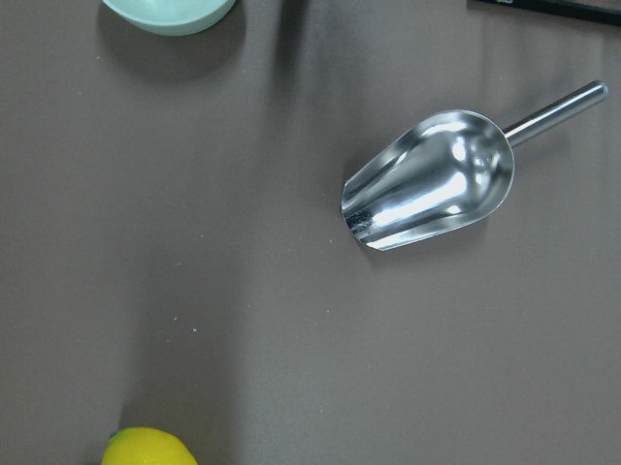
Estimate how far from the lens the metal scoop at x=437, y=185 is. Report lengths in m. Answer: Estimated at 0.387 meters.
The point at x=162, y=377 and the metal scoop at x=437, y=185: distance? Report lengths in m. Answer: ~0.289 meters
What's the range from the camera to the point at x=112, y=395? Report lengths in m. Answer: Somewhere near 0.383 meters.
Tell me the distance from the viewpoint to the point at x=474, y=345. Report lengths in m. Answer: I'd estimate 0.403 meters.
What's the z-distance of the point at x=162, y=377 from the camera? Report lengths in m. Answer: The point at x=162, y=377 sits about 0.387 meters away.
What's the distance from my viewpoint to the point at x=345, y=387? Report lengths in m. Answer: Roughly 0.394 meters.
